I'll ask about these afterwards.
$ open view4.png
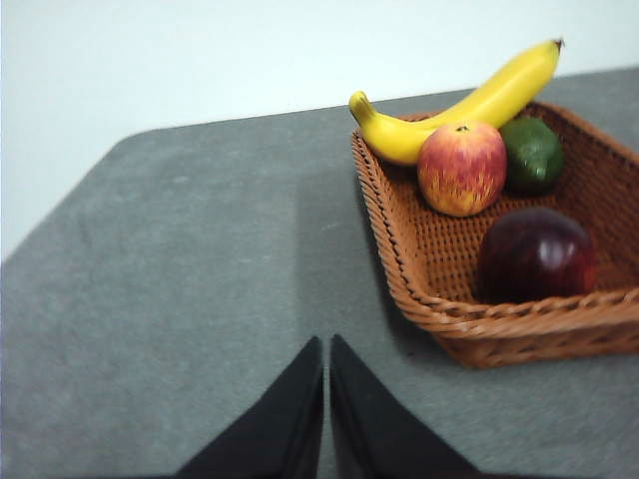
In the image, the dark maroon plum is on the right.
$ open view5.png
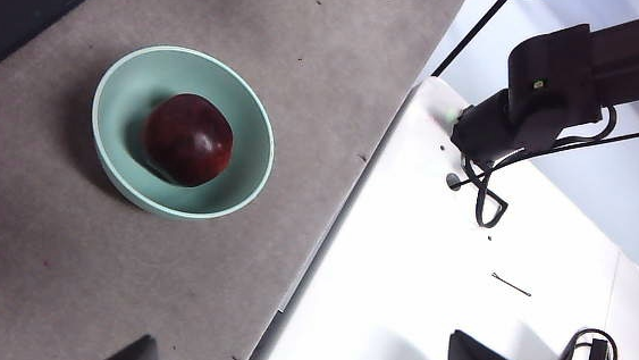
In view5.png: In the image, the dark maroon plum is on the left.
